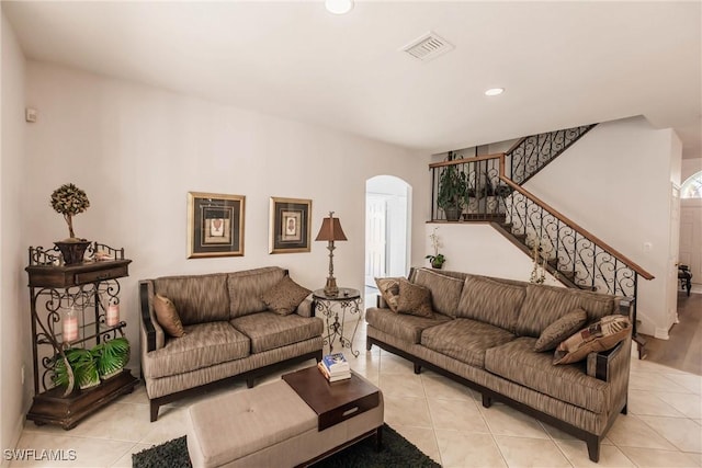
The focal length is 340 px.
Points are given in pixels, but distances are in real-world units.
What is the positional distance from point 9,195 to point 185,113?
1.70 meters

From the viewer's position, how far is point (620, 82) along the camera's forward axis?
9.73 ft

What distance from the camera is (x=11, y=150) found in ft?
7.25

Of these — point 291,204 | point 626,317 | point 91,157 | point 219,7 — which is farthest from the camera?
point 291,204

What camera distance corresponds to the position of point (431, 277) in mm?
3926

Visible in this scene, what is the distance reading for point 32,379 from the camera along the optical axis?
2680 millimetres

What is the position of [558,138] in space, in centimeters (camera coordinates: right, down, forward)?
(358, -164, 583)

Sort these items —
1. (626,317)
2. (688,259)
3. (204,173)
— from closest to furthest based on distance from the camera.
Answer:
1. (626,317)
2. (204,173)
3. (688,259)

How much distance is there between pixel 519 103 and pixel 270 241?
314 cm

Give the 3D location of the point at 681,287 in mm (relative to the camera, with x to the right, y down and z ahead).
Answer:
(7143, 1161, 7309)

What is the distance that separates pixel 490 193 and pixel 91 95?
20.2ft

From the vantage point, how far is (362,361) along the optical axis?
3607 mm

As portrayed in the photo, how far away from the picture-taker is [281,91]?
329 centimetres

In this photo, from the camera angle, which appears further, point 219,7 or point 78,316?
point 78,316

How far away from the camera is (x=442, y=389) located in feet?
9.96

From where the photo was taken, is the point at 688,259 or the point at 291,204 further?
the point at 688,259

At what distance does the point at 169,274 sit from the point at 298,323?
1.41m

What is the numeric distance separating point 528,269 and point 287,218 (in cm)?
337

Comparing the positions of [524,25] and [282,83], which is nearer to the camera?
[524,25]

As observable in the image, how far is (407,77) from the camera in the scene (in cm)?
293

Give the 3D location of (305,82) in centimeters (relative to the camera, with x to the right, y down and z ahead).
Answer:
(-41, -138, 308)

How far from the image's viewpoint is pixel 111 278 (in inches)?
105

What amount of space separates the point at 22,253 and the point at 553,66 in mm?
4377
